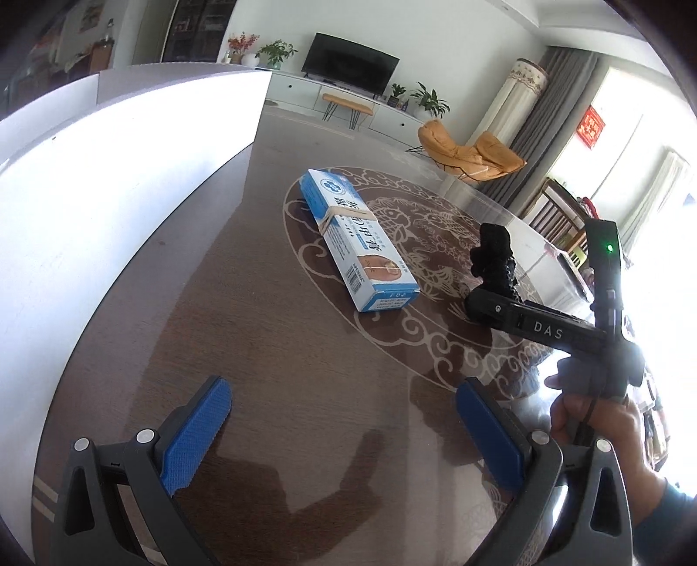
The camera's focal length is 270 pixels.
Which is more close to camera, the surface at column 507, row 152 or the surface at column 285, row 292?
The surface at column 285, row 292.
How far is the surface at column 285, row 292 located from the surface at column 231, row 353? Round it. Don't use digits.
Six centimetres.
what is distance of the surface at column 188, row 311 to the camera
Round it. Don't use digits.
Fourteen centimetres.
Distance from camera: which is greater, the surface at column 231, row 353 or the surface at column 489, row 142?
The surface at column 489, row 142.
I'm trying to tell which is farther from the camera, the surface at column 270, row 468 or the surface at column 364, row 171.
The surface at column 364, row 171.
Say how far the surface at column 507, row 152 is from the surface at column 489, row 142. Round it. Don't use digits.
Twenty-four centimetres.
